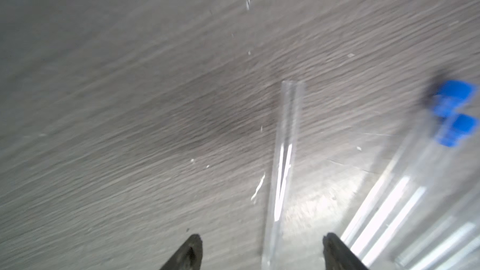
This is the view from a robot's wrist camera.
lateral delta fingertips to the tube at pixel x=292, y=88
0.027 m right
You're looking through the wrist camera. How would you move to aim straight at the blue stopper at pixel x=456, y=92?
0.130 m right, 0.064 m up
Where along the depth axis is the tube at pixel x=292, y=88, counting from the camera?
~0.131 m
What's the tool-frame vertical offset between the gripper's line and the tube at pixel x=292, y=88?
0.064 m up
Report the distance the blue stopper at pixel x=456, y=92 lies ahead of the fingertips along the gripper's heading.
~0.056 m
